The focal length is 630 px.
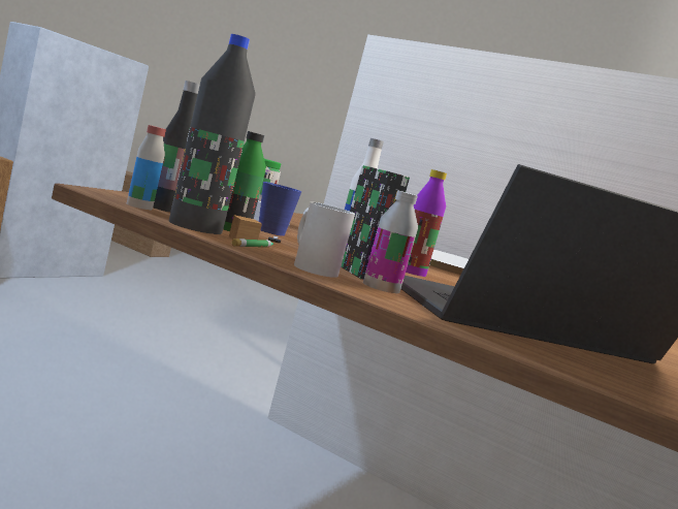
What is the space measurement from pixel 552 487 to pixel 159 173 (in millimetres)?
1197

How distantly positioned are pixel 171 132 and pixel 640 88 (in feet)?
3.529

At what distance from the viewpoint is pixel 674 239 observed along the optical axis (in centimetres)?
79.2

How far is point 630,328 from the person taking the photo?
86.5 cm

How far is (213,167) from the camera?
3.232 ft

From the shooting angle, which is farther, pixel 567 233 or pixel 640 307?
pixel 640 307

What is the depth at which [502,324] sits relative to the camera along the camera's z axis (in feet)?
2.728

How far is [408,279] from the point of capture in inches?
39.64

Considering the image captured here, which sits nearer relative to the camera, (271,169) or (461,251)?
(271,169)

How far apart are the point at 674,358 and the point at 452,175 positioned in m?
0.826

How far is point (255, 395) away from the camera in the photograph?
7.046ft

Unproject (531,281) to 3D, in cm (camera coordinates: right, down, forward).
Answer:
(24.3, 3.4, 79.9)

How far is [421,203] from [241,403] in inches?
46.03

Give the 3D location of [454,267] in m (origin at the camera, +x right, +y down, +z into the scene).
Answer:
(0.242, 0.028, 1.327)

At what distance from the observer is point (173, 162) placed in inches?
43.74

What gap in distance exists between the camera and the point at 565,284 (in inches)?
31.83
